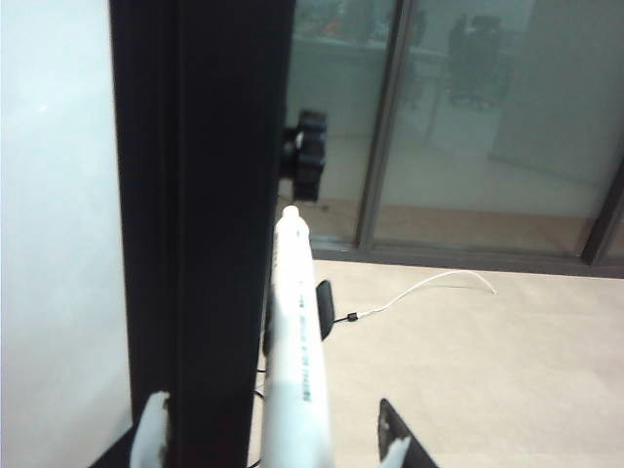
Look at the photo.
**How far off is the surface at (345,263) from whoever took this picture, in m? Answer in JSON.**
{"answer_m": 1.75}

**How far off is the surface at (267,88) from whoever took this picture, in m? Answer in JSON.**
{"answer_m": 0.09}

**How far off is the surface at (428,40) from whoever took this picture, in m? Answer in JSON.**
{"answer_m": 1.40}

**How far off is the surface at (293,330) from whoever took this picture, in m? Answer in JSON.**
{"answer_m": 0.11}

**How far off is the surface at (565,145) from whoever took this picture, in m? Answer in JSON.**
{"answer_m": 1.61}

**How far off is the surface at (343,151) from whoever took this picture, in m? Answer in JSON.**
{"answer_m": 1.56}

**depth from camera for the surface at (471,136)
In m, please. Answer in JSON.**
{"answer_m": 1.57}

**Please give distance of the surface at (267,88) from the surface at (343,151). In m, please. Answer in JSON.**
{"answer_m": 1.50}

